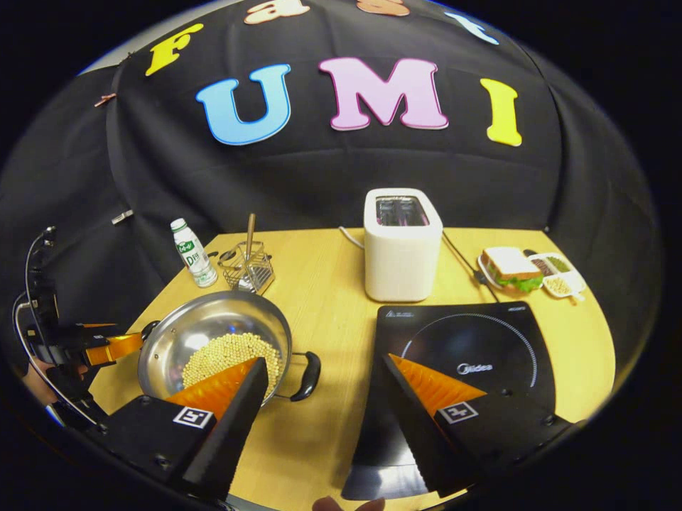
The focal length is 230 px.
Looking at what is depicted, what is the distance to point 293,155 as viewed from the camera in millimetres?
680

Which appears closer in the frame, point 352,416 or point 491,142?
point 352,416

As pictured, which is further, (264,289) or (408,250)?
(264,289)

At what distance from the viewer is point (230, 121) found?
0.58 m

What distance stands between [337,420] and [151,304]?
0.59 meters

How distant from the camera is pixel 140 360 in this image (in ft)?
0.74

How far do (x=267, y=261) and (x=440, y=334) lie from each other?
1.325ft

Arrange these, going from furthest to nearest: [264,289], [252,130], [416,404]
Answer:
1. [252,130]
2. [264,289]
3. [416,404]

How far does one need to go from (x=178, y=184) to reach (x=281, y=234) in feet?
1.51

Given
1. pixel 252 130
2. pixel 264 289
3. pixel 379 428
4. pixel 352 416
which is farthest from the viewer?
pixel 252 130

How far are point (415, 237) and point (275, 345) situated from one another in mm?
294

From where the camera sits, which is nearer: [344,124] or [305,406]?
[305,406]

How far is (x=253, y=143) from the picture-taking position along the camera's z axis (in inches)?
25.38

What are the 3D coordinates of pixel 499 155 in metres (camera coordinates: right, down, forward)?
(0.576, -0.402, 0.600)

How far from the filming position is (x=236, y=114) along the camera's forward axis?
1.859ft

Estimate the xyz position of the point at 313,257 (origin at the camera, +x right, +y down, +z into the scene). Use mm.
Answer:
(-73, 8, 612)

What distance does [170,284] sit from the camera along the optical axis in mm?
545

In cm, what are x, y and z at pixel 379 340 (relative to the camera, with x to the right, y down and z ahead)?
(5.7, 13.5, 30.3)

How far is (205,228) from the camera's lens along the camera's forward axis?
79.1cm

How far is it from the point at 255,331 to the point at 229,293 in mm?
89

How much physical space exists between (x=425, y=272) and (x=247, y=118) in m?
0.73

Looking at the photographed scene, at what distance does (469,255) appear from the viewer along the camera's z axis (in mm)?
526

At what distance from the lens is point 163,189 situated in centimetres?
64.7
